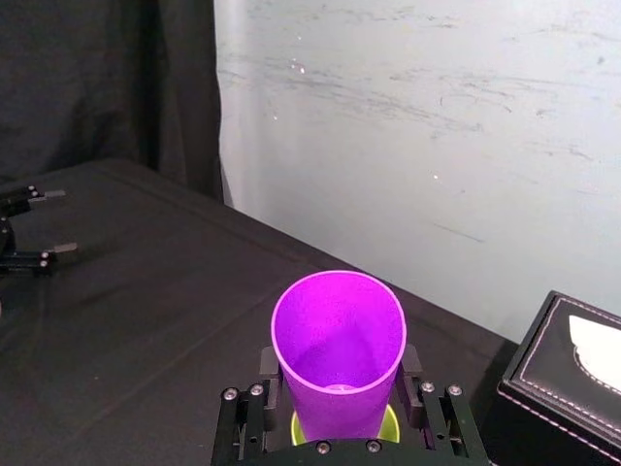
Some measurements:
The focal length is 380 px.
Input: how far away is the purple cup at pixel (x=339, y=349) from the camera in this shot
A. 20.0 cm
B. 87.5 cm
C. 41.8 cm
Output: A.
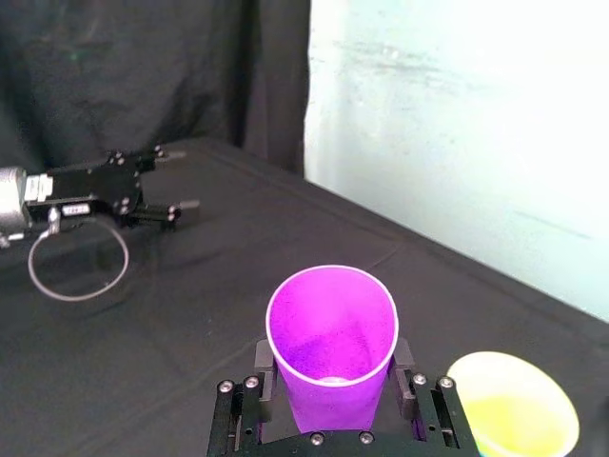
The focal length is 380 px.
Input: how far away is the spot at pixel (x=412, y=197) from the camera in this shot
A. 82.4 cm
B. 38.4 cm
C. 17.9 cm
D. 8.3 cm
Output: A.
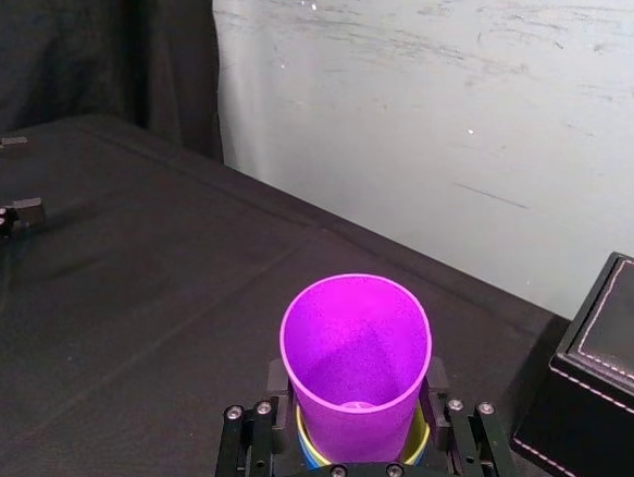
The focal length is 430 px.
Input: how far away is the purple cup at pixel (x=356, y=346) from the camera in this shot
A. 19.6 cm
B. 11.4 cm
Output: A.
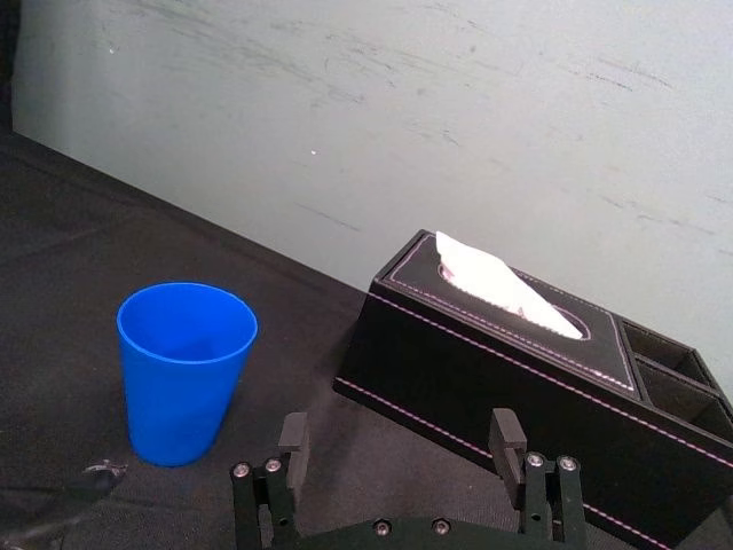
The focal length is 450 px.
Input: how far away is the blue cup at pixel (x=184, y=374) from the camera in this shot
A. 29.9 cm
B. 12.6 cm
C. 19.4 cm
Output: C.
